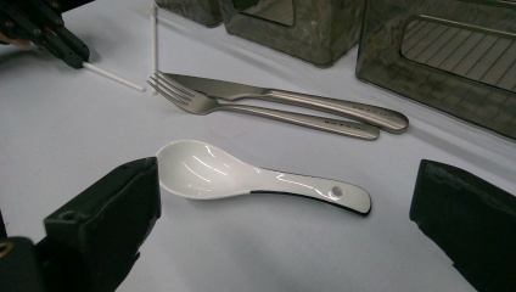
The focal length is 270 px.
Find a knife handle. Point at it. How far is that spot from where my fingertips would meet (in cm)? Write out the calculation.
Where the fingertips would meet: pixel (278, 161), depth ≈ 11.2 cm
Knife handle: pixel (390, 119), depth ≈ 18.5 cm
Ahead = object depth - fingertip depth = 18.5 - 11.2 = 7.3 cm
Right of the fingertips ≈ 8.4 cm
Down from the fingertips ≈ -2.5 cm
Straight-line distance = √(ahead² + right² + down²) = √(7.3² + 8.4² + (-2.5)²) = 11.4 cm
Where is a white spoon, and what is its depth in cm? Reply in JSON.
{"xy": [203, 174], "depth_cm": 17.7}
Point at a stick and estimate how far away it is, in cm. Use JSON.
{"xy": [87, 65], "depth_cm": 31.7}
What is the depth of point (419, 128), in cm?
18.2
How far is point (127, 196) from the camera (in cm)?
6.6
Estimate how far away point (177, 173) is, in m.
0.172
